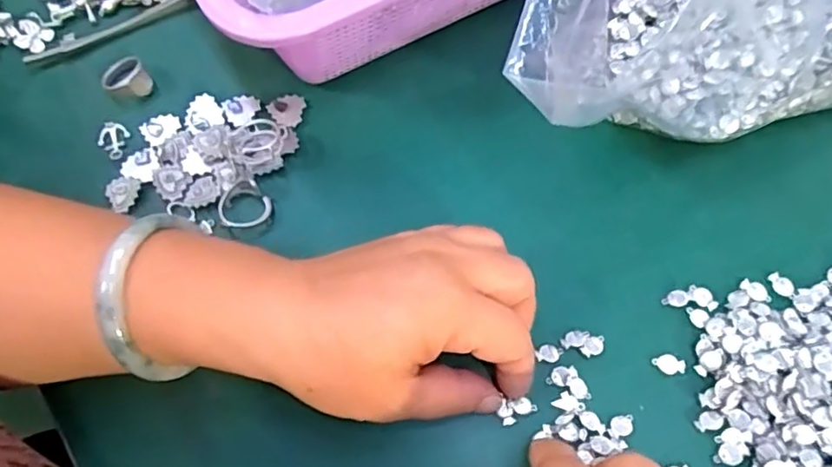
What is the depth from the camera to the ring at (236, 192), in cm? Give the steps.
Opposite edges: (217, 205), (273, 205)
Actual size parallel to the image plane ≈ 2.9 cm
Size in pixels = 273 - 217 = 56 px
Focal length ≈ 590 px
Distance = focal length * actual size / size in pixels = 590 * 2.9 / 56 = 30.6 cm
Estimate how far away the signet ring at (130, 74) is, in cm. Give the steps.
Opposite edges: (100, 81), (153, 81)
Actual size parallel to the image plane ≈ 2.9 cm
Size in pixels = 153 - 100 = 53 px
Distance = focal length * actual size / size in pixels = 590 * 2.9 / 53 = 32.3 cm
